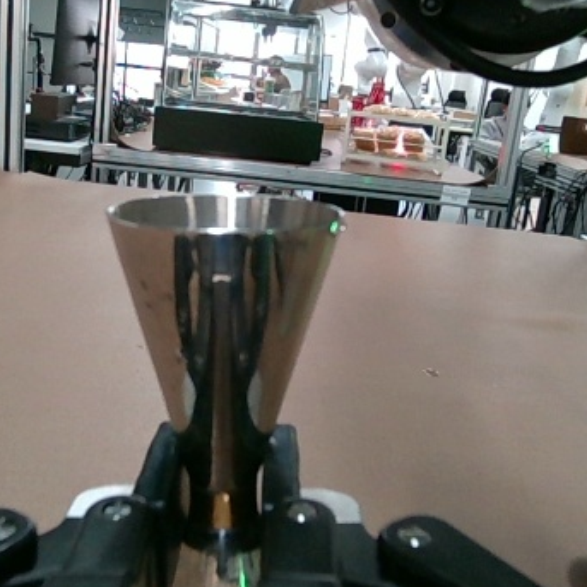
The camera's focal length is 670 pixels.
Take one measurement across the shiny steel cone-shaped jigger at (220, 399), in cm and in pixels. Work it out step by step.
True span ~ 7.0 cm
Edges: (217, 535), (225, 197)
Span in pixels = sqrt((225 - 217)**2 + (535 - 197)**2) = 338 px
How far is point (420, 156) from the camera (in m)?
2.119
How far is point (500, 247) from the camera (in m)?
1.115
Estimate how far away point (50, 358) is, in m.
0.529
